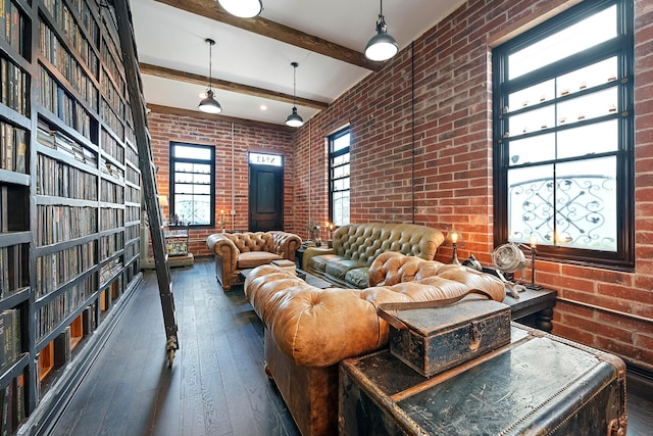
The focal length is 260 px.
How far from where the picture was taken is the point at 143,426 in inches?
51.9

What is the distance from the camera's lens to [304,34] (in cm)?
316

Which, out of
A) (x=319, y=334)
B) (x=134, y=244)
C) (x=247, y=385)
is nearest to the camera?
(x=319, y=334)

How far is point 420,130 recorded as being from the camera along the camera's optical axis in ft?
10.6

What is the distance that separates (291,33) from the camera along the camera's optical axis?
3.09m

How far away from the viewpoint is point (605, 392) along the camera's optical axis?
33.6 inches

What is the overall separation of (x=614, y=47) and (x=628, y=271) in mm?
1564

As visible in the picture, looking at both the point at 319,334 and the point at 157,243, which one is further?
the point at 157,243

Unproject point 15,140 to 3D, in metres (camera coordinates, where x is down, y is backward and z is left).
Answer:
(-0.35, -1.19, 1.39)

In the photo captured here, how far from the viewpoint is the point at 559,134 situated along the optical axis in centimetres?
217

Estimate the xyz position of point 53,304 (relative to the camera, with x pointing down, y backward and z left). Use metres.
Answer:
(0.49, -1.50, 1.54)

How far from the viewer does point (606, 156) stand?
75.7 inches

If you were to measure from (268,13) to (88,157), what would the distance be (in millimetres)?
2298

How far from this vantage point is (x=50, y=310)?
1461 millimetres

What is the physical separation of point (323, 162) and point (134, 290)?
12.7ft

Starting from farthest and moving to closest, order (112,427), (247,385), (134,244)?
(134,244)
(247,385)
(112,427)

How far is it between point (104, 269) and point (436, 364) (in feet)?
9.32

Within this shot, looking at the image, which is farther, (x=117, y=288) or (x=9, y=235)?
(x=117, y=288)

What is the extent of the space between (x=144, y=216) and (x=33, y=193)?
4.02 metres

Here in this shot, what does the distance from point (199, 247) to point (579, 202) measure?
641 cm

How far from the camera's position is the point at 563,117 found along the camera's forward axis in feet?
7.02

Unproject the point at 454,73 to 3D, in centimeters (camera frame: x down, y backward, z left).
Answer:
(-155, -283, -137)

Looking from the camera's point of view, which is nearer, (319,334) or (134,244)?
(319,334)
